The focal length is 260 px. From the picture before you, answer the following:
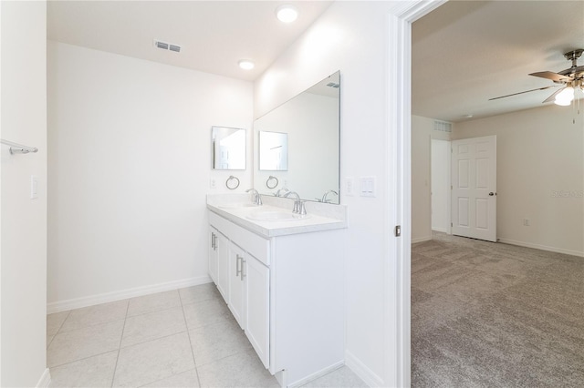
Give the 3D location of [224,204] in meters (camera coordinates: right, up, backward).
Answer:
(-0.80, -0.12, -3.00)

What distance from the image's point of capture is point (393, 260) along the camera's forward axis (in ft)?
4.41

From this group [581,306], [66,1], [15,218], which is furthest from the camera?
[581,306]

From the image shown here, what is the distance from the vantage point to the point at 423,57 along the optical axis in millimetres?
2668

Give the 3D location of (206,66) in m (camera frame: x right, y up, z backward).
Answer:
(-0.92, 1.38, -2.75)

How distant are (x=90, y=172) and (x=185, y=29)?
1595 mm

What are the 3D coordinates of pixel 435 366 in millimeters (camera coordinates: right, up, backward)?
(892, -1073, -1590)

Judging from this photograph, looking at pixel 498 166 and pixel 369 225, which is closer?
pixel 369 225

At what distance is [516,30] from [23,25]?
3377 millimetres

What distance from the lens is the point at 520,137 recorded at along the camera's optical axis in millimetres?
4641

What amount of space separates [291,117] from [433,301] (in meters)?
2.21

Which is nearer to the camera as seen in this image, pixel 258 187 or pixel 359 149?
pixel 359 149

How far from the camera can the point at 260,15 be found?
193 centimetres

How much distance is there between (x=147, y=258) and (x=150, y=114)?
4.95 ft

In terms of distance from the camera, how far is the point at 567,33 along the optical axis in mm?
2184

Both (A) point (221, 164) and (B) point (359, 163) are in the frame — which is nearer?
(B) point (359, 163)

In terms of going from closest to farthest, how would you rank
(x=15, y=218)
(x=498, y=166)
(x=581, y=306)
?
(x=15, y=218) → (x=581, y=306) → (x=498, y=166)

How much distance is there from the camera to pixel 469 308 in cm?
232

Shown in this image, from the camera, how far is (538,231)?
4422 millimetres

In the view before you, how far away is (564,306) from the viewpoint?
2.38 m

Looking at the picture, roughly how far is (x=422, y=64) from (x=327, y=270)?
2563 millimetres

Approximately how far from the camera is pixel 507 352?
1728mm

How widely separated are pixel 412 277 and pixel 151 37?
3703 mm
